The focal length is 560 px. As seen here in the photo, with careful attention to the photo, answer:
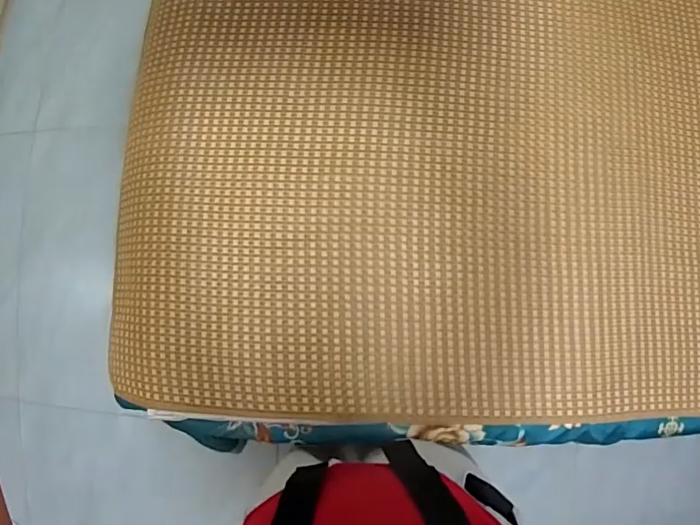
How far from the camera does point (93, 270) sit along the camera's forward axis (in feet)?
4.719

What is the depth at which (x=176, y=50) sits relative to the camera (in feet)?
3.233

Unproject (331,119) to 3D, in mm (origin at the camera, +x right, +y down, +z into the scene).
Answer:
(-32, -247, 949)

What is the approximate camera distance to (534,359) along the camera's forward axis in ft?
2.971

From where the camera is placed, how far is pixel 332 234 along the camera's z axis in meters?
0.940

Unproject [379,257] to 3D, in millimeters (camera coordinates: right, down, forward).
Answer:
(49, -8, 927)

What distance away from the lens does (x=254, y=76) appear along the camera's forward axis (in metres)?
0.975

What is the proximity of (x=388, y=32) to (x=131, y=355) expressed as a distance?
756mm

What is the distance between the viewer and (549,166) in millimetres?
929

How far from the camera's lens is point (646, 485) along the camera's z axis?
1.239m

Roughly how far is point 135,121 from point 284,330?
50.1 centimetres

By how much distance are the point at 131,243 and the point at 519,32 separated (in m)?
0.826

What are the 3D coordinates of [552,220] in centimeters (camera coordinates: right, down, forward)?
(34.7, -7.4, 92.1)

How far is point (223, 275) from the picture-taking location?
0.943 m

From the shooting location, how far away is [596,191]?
3.033 feet
